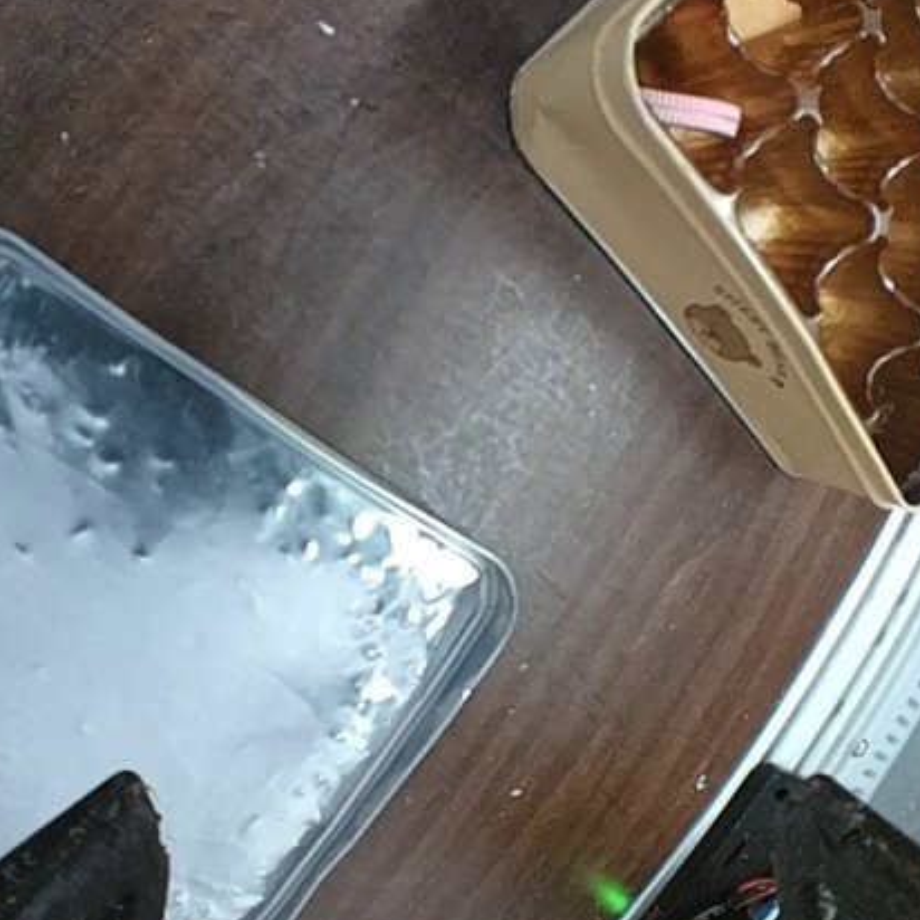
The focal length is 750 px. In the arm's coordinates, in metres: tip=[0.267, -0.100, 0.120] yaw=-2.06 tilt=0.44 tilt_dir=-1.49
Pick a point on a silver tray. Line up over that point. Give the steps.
Silver tray: pixel (59, 563)
Spot straight below the gripper: (316, 561)
Offset right in the picture ≈ -0.069 m
Offset up in the picture ≈ 0.005 m
Picture right, in the arm's axes = (cos(yaw), sin(yaw)) = (cos(-2.06), sin(-2.06)) = (-0.470, -0.883)
Picture up, in the arm's axes = (-sin(yaw), cos(yaw)) = (0.883, -0.470)
Move = offset right × picture right + offset up × picture up = -0.069 × (-0.470, -0.883) + 0.005 × (0.883, -0.470) = (0.037, 0.059) m
New position = tip + move = (0.267, -0.100) + (0.037, 0.059) = (0.304, -0.041) m
Length of the move = √(0.037² + 0.059²) = 0.070 m
Lined up before the move (within 0.02 m)? 0.070 ≥ 0.02, so no
